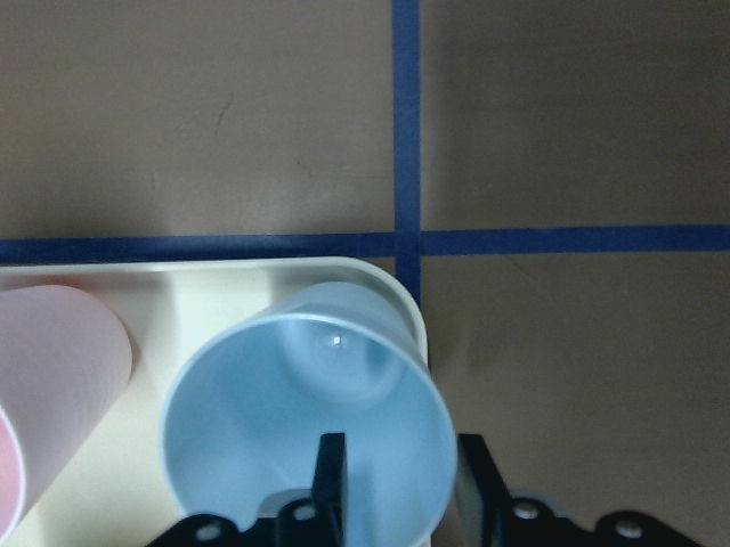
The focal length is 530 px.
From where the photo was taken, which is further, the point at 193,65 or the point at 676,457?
the point at 676,457

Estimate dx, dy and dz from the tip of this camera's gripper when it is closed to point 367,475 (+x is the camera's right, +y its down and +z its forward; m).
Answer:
(-0.012, 0.009, 0.015)

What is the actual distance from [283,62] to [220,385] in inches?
4.65

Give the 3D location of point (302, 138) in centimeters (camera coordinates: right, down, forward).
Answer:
(-2.5, -5.2, 20.1)

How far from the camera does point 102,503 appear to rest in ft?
0.78

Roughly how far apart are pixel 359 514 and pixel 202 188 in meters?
0.13

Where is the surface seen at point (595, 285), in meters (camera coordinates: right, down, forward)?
(0.089, 0.004, 0.207)

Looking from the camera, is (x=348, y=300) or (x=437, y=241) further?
(x=437, y=241)

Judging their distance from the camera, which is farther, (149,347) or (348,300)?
(149,347)

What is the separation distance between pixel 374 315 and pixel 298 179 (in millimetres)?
69

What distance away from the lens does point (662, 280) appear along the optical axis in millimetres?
205

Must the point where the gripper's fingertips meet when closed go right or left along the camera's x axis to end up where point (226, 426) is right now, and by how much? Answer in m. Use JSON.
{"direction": "left", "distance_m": 0.057}

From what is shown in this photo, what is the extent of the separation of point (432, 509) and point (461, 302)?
0.299 feet

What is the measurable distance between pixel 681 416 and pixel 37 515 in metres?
0.29

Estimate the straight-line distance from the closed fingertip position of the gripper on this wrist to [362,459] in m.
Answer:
0.03

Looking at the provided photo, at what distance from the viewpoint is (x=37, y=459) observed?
0.481 ft

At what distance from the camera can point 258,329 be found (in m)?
0.20

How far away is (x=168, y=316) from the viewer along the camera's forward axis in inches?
8.54

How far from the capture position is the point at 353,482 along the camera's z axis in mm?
175

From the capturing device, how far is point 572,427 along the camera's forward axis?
22.0 cm

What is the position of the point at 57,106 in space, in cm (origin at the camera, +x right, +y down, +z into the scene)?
(-11.9, -6.5, 20.3)

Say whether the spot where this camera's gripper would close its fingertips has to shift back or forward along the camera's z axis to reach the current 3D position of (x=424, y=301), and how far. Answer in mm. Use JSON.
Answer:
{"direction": "forward", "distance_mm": 52}

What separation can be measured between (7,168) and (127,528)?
0.541 ft

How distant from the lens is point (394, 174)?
0.20 m

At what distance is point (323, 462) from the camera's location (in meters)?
0.14
